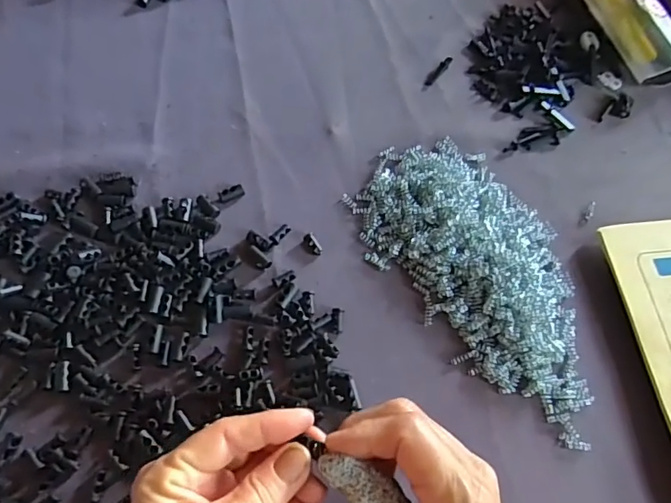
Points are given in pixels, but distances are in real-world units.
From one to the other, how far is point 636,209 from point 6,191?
1.470ft

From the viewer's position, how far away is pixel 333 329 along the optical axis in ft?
1.06

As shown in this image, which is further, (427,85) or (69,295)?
(427,85)

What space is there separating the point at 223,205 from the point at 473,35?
27.8 centimetres

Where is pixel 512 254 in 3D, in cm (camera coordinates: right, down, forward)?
(11.9, 0.2, 33.8)

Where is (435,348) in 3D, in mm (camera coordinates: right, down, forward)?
(65, 63, 328)

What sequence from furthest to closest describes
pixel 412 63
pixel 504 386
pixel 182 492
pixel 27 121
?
pixel 412 63, pixel 27 121, pixel 504 386, pixel 182 492

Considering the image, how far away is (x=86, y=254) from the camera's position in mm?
330

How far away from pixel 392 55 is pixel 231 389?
0.31 meters

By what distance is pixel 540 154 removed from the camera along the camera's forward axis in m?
0.40

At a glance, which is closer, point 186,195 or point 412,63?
point 186,195

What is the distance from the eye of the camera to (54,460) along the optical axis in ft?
0.92

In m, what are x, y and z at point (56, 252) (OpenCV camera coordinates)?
(-0.185, 0.000, 0.334)

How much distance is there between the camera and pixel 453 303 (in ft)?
1.09

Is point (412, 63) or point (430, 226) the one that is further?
point (412, 63)

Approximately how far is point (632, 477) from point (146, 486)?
0.28 m

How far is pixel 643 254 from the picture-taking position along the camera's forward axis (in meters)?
0.35

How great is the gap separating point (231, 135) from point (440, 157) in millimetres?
161

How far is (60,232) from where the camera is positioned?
0.34 meters

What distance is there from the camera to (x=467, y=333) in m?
0.33

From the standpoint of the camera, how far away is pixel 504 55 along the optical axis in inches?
17.18

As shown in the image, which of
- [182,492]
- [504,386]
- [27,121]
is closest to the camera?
[182,492]

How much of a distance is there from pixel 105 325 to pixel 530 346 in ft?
0.88
